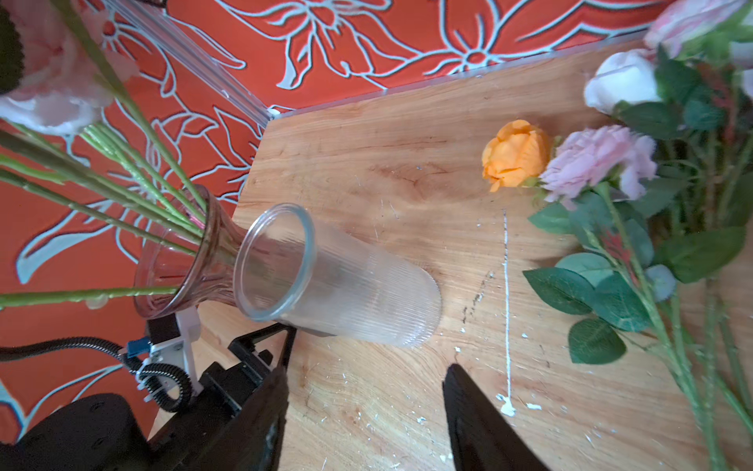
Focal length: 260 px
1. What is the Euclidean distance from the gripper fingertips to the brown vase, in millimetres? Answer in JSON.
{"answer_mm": 148}
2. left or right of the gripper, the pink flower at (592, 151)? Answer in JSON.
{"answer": "right"}
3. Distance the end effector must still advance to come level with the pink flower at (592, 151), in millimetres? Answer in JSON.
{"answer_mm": 138}
